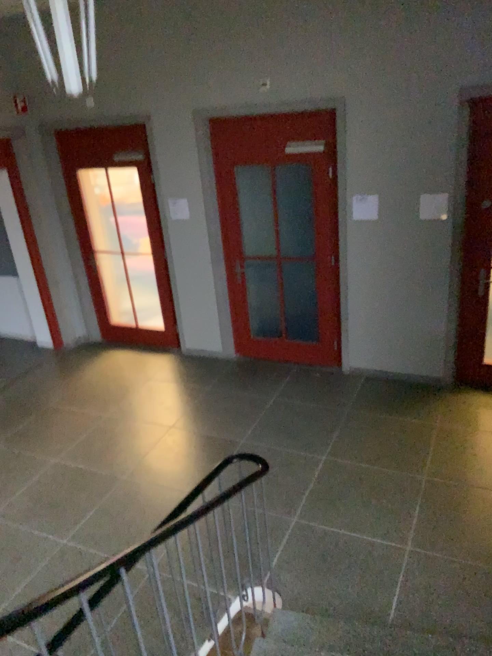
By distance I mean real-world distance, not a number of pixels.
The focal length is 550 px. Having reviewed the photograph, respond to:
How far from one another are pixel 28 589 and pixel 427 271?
373 centimetres

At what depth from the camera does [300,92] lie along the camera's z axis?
4.46 m

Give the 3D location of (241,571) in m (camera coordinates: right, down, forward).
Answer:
(-0.02, 1.36, 2.98)

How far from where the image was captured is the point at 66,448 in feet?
15.0

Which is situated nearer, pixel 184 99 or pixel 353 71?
pixel 353 71

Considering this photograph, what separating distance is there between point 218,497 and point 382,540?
1.65 m

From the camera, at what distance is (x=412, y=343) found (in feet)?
16.1

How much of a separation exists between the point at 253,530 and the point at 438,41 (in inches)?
140

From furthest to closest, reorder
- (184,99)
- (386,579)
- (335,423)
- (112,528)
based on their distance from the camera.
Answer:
(184,99) → (335,423) → (112,528) → (386,579)

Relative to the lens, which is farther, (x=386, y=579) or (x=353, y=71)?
(x=353, y=71)

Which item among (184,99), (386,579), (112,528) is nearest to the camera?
(386,579)

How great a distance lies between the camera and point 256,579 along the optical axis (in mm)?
2998

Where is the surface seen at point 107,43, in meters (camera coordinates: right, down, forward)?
(-1.21, -2.45, 4.84)

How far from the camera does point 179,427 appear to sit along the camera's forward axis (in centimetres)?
472

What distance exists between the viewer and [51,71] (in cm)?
277

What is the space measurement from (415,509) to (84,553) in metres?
2.15

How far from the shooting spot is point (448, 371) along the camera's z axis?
4.85 meters

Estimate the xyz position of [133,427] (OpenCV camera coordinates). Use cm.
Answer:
(-98, 94, 479)

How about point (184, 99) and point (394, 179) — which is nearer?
point (394, 179)

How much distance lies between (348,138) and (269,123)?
2.40 ft

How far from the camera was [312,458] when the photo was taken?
414 cm

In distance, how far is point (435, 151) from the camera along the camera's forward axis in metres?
4.23

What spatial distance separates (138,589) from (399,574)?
1470 millimetres
